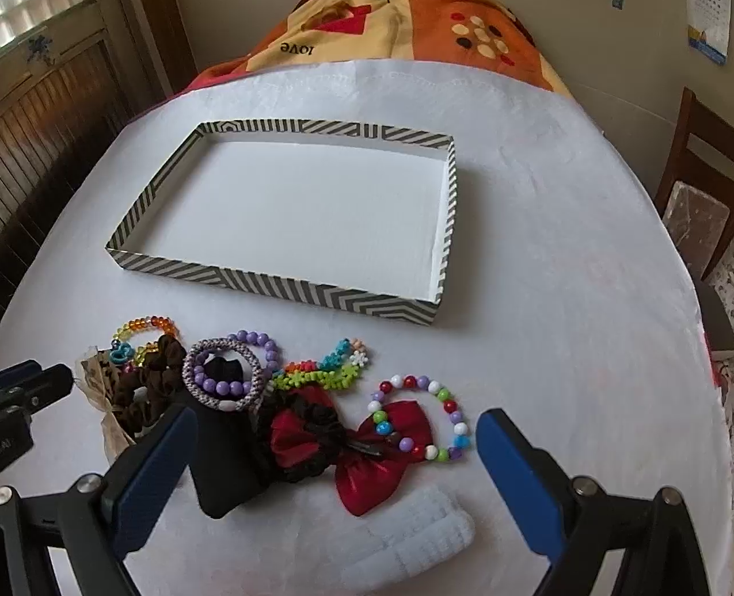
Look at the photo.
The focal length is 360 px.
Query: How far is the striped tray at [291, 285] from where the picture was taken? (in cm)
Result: 26.5 centimeters
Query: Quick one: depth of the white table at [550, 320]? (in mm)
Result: 281 millimeters
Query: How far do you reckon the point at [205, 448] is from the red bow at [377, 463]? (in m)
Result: 0.112 meters
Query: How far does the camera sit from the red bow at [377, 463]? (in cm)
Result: 20.6 centimeters
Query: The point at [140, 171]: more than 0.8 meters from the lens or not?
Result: no
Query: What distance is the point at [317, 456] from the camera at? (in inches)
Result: 8.0 inches
